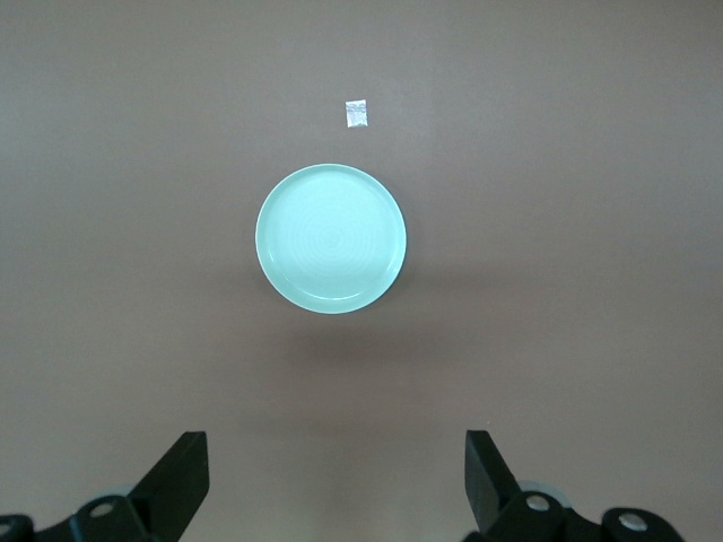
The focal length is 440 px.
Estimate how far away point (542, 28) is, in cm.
49.0
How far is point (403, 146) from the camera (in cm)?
52.2
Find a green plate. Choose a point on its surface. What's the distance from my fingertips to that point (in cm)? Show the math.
Where the fingertips would meet: at (337, 441), depth: about 16.4 cm
Green plate: at (330, 225), depth: about 54.1 cm
Ahead = object depth - fingertip depth = 54.1 - 16.4 = 37.7 cm
Right of the fingertips: about -3.2 cm
Down from the fingertips: about -12.5 cm
Total distance = sqrt(ahead^2 + right^2 + down^2) = sqrt(37.7^2 + (-3.2)^2 + (-12.5)^2) = 39.8 cm
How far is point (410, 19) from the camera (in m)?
0.492
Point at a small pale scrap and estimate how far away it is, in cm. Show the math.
Position in the image: (355, 107)
Edge pixels: (355, 100), (358, 127)
Size in the image = sqrt((358 - 355)^2 + (127 - 100)^2) = 27 px
Physical size: about 3.1 cm
Depth = focal length * physical size / size in the image = 440 * 3.1 / 27 = 50.5 cm
